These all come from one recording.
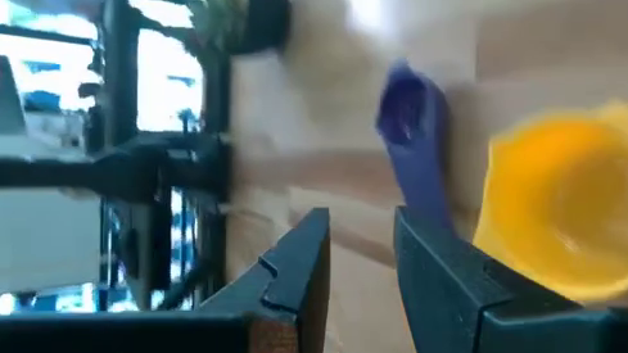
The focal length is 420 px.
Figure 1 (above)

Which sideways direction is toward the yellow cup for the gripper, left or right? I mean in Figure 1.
right

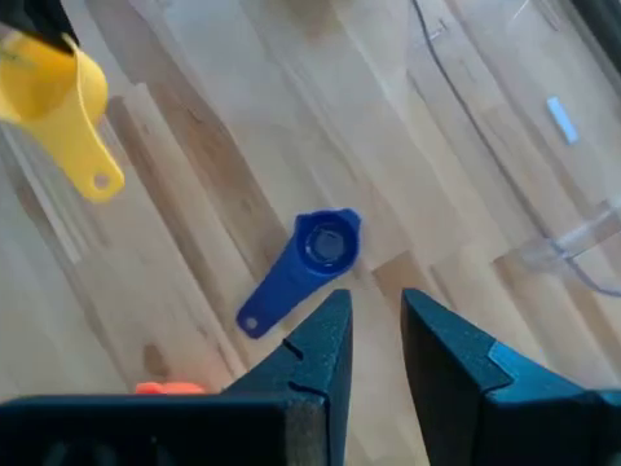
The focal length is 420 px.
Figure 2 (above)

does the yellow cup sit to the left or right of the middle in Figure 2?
left

